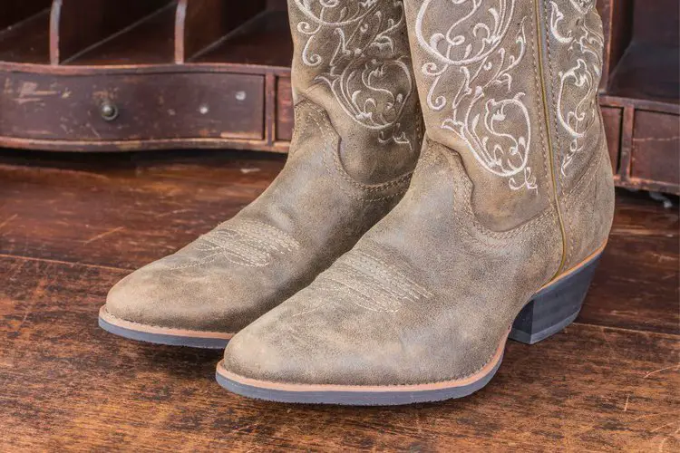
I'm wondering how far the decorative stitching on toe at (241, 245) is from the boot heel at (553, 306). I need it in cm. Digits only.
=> 20.8
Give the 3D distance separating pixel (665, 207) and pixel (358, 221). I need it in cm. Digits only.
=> 39.7
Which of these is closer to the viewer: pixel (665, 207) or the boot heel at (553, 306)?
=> boot heel at (553, 306)
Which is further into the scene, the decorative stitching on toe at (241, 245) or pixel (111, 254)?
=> pixel (111, 254)
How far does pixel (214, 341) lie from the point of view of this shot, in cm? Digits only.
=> 95.7
